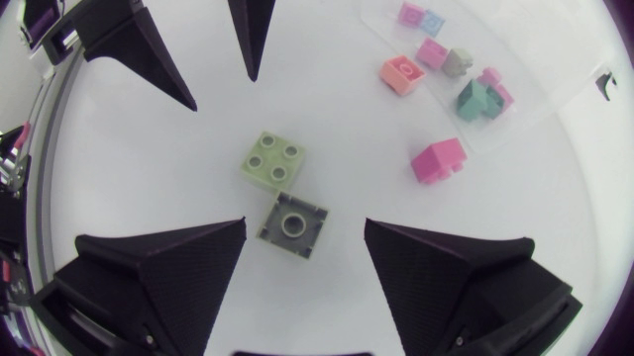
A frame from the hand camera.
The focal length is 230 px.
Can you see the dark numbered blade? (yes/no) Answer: No.
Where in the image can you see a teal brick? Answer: column 475, row 97
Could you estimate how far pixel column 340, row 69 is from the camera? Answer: Approximately 201 mm.
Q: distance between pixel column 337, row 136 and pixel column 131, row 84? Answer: Approximately 227 mm.
